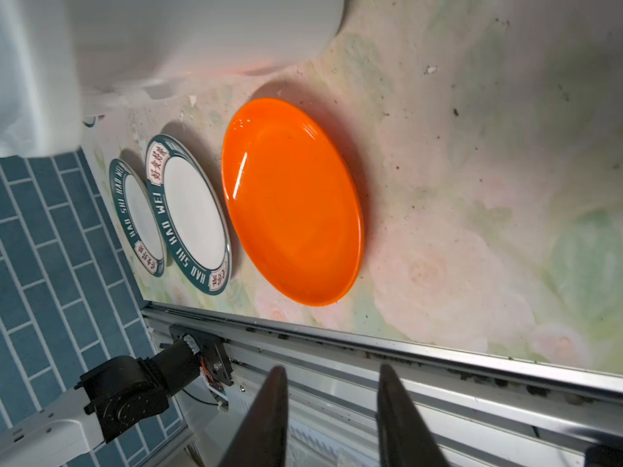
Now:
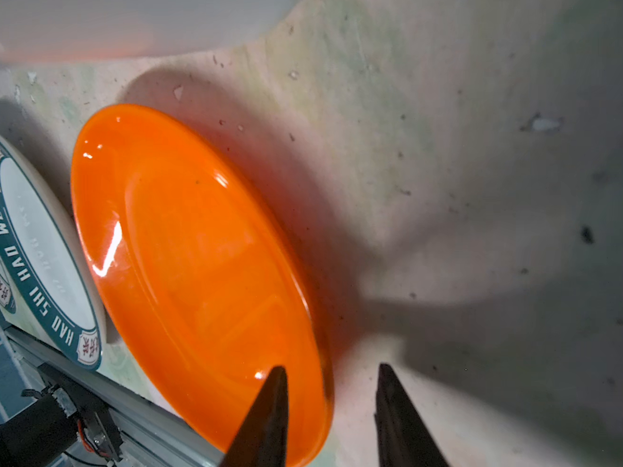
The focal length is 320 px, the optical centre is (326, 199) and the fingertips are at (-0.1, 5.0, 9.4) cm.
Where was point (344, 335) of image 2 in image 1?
[369, 206]
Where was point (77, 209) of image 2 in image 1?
[223, 163]
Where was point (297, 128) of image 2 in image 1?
[337, 96]
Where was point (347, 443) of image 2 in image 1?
[378, 283]
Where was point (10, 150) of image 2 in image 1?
[180, 145]
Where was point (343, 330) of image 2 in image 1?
[368, 203]
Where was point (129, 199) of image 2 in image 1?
[254, 149]
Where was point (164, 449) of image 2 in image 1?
[264, 359]
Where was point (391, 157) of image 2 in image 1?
[379, 99]
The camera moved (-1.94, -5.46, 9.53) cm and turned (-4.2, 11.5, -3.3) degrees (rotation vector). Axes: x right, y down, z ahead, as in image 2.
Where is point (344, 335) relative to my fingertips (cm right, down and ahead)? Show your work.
Same point in image 1: (369, 206)
Lens distortion: small
With the camera's turn undone = (369, 206) rotated by (4.2, -11.5, 3.3) degrees = (305, 183)
Shift in y = 183 - 335 = -152 px
Pixels from centre = 183 - 199 = -16 px
Depth = (focal length * move down - pixels from centre * move ahead) / shift = (320 * (-5.46) - (-16) * 9.53) / (-152) = (-1747.2 - (-152.48)) / (-152) = -1594.72 / (-152) = 10.5 cm
Right of the camera ~ 0.6 cm
Down from the camera ~ 4.2 cm
Offset = (right, down, depth) - fingertips = (0.6, 4.2, 10.5) - (-0.1, 5.0, 9.4) = (0.7, -0.8, 1.1) cm
Between the fingers? maybe
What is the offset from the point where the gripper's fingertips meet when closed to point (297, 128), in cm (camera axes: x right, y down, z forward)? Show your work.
Same point in image 1: (337, 96)
Lens distortion: small, but non-square pixels can throw off triangulation
Depth by eye ~ 9.3 cm
Right of the camera ~ -0.8 cm
Down from the camera ~ -1.9 cm
Offset = (right, down, depth) - fingertips = (-0.8, -1.9, 9.3) - (-0.1, 5.0, 9.4) = (-0.7, -6.9, -0.1) cm
Between the fingers? no
